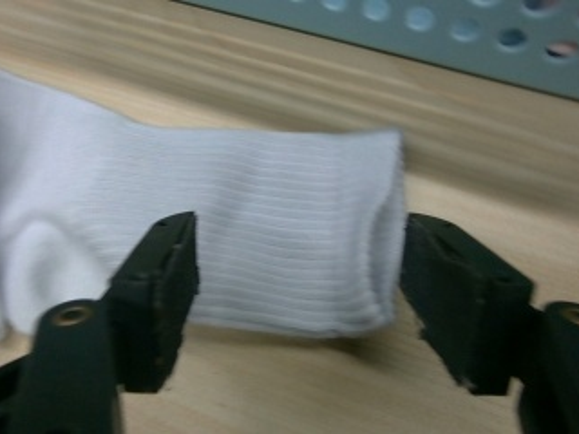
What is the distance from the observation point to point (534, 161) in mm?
144

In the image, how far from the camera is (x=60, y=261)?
0.453 ft

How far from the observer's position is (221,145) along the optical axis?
0.149m

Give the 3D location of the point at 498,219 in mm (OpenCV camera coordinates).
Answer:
(71, 1, 138)

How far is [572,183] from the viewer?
141mm

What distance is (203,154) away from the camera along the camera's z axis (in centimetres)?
14.8

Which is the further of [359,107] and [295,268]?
[359,107]

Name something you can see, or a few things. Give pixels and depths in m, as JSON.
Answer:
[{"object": "ribbed cuff", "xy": [281, 217], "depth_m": 0.123}]

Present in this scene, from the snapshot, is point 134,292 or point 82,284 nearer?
point 134,292

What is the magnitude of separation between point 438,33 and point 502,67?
1.06 inches

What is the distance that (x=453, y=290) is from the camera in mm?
78

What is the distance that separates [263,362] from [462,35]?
0.419 feet

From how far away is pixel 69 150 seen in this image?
0.151 m

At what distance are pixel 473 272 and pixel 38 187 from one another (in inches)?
5.97

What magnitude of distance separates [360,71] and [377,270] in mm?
84

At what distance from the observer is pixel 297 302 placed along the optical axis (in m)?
0.128

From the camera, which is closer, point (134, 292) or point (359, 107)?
point (134, 292)

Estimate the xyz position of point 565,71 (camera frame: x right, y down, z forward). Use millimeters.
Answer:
(92, -49, 137)
